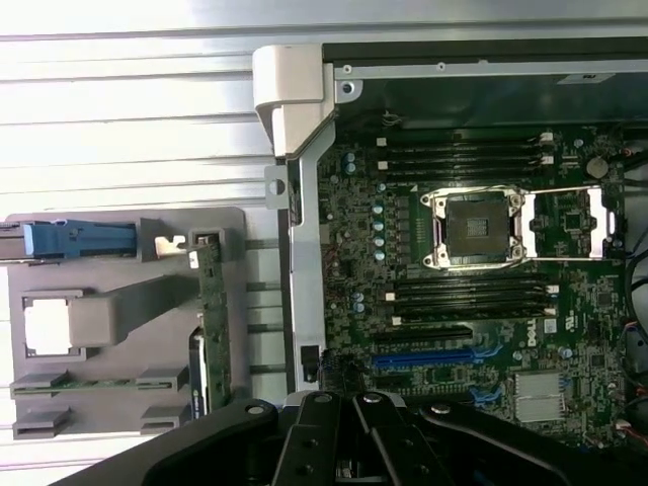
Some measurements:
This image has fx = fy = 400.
### Say the depth of the pale handle @ (293, 87). In centimeters, please. A rough figure will do. Return JSON.
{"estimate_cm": 21}

### I'd like the distance from the camera to the gpu @ (211, 325). In centimeters, please. A rough figure will do. Return JSON.
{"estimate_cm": 31}

### How far away from the viewer does the surface at (423, 187) sit in centimeters? A rough figure will do. Return JSON.
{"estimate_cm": 36}

